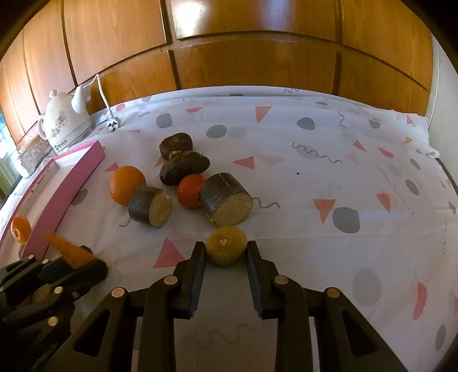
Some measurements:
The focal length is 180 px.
Distance of the small yellow fruit at (x=226, y=243) from the lens? Roughly is fine. -> 4 in
Ignore everything else; how wide is the small yellow fruit at (x=226, y=243)? Roughly is fine. -> 1 in
